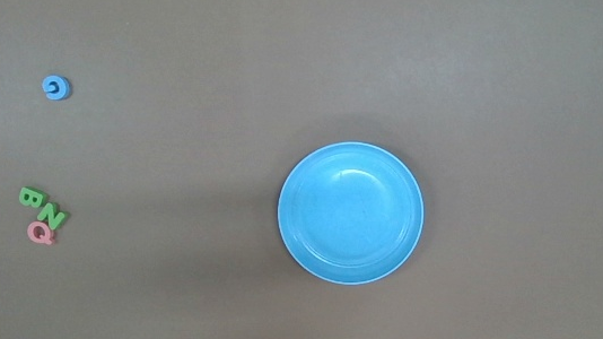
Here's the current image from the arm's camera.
If the camera pans left, will the red-pink round uppercase letter at pixel (40,232) drift toward the middle of the frame? Answer in JSON.
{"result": "yes"}
If this photo were flipped top-to-bottom, on which side of centre would the red-pink round uppercase letter at pixel (40,232) be: right or left? Answer in JSON.
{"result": "left"}
